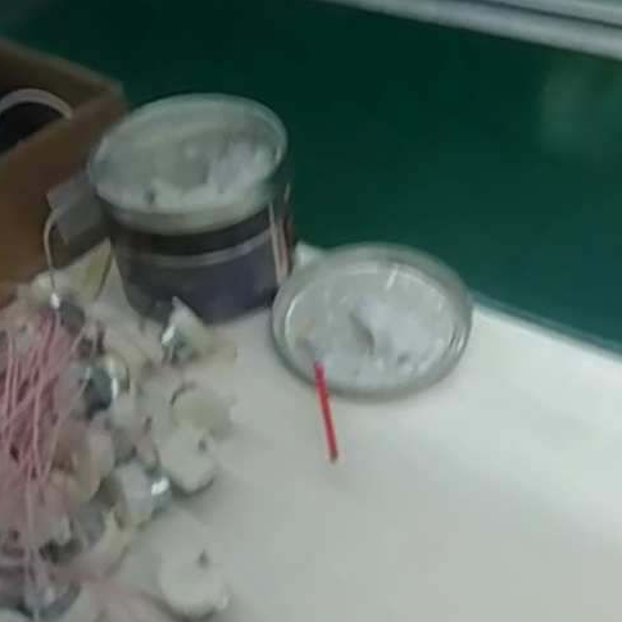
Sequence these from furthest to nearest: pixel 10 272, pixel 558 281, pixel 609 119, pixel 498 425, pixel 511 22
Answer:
1. pixel 558 281
2. pixel 609 119
3. pixel 511 22
4. pixel 10 272
5. pixel 498 425

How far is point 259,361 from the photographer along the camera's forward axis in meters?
0.495

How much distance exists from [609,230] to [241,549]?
1483mm

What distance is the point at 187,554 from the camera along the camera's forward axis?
1.220ft

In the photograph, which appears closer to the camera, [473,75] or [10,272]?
[10,272]

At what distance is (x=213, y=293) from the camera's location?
0.507 metres

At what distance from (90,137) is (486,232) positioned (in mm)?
1240

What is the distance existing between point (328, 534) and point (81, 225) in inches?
12.51

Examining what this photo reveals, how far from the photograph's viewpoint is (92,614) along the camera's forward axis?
370mm

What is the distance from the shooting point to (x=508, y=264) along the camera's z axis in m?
1.697

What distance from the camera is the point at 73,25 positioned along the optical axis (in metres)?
1.019

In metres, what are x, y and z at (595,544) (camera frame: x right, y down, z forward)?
(0.147, 0.121, 0.393)

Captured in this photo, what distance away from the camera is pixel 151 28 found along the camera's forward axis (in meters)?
1.100

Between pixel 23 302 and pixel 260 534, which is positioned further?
pixel 23 302

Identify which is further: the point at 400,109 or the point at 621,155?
the point at 621,155

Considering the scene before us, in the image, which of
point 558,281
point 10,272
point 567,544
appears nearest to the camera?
point 567,544

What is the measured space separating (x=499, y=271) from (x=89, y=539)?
1.433 meters

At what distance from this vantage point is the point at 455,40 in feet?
4.522

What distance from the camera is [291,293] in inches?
20.91

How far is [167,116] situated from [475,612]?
1.253 feet

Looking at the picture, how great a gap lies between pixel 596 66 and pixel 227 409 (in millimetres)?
1315

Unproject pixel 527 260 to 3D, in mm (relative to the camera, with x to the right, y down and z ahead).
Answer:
(481, -111, 1696)

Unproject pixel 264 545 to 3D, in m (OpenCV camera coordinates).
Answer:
(-0.025, 0.127, 0.411)
